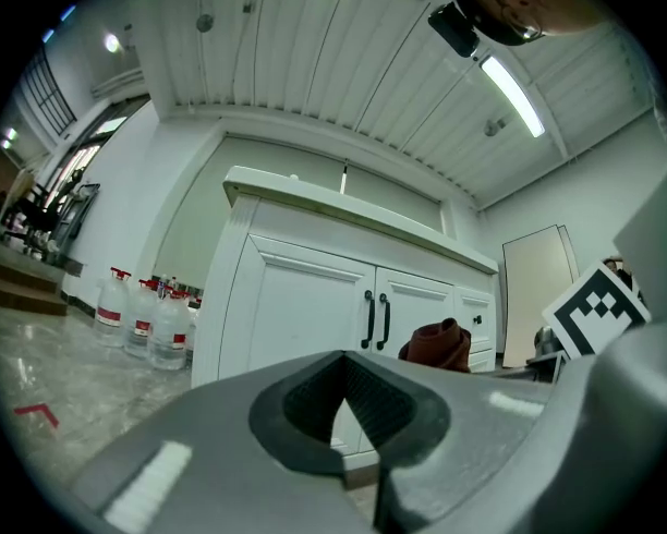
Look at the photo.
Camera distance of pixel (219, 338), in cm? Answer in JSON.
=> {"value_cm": 24.3}
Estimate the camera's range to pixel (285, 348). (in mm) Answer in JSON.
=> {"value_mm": 279}
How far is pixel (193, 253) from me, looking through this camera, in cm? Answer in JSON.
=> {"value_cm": 128.8}
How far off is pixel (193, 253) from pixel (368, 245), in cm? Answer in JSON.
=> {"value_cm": 166.9}
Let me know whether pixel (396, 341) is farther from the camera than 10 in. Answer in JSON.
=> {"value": true}
